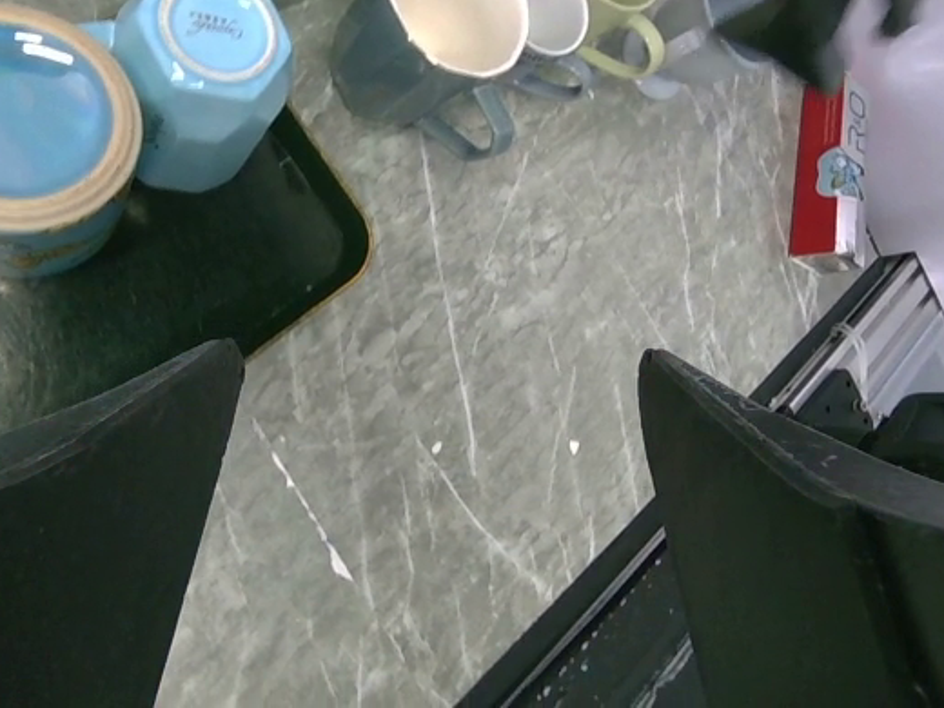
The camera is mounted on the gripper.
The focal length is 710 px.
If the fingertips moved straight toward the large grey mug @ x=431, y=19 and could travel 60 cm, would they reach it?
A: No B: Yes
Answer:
B
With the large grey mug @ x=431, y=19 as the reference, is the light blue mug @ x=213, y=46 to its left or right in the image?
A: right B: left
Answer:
B
